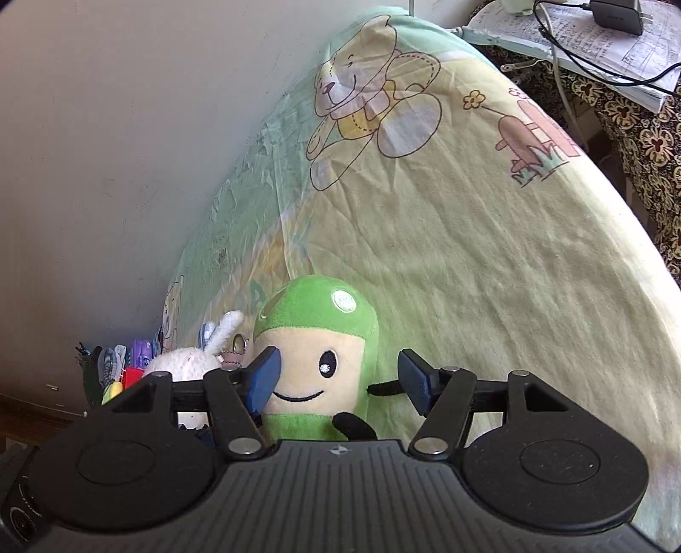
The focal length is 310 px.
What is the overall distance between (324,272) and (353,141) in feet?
0.416

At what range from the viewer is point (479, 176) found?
0.568 feet

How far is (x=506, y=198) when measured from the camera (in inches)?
6.19

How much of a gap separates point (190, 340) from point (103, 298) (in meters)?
0.514

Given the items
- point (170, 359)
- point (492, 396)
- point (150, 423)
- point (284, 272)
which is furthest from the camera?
point (284, 272)

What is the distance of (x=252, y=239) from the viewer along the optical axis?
39.1 cm

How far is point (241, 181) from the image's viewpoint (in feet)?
1.604

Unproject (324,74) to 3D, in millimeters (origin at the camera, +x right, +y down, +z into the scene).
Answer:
(-22, -262, 354)

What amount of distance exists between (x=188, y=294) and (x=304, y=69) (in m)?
0.455

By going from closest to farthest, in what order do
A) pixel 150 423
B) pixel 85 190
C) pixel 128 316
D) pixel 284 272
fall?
pixel 150 423
pixel 284 272
pixel 85 190
pixel 128 316

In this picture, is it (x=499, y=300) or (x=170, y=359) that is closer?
(x=499, y=300)

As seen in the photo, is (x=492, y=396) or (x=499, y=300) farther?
(x=499, y=300)

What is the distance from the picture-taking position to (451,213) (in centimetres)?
18.4

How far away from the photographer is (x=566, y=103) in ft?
0.848

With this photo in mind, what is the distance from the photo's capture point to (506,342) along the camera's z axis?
14.0 cm

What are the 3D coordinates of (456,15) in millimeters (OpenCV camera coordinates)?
(186, -419, 358)

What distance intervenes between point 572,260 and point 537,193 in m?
0.042

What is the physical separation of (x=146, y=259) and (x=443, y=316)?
2.421 ft

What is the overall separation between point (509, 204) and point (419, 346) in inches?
3.81

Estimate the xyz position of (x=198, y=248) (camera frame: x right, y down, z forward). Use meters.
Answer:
(-0.280, -0.055, 0.582)

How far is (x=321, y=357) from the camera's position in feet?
0.430

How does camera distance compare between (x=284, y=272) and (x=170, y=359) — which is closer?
(x=170, y=359)

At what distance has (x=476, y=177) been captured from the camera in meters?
0.175
